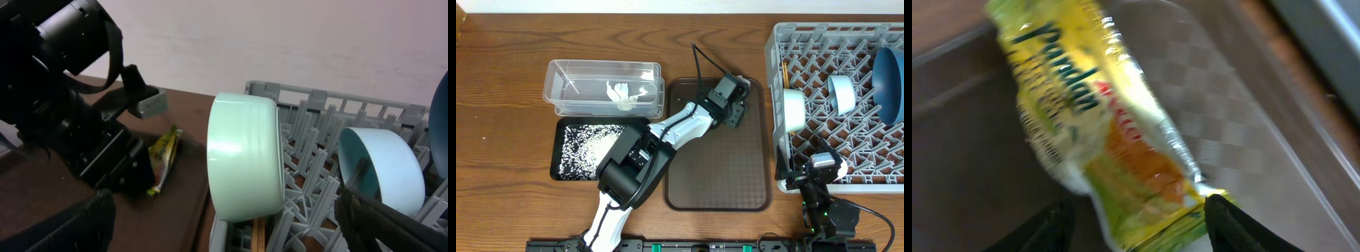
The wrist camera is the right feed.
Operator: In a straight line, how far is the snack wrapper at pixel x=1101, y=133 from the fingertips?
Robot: about 3.5 centimeters
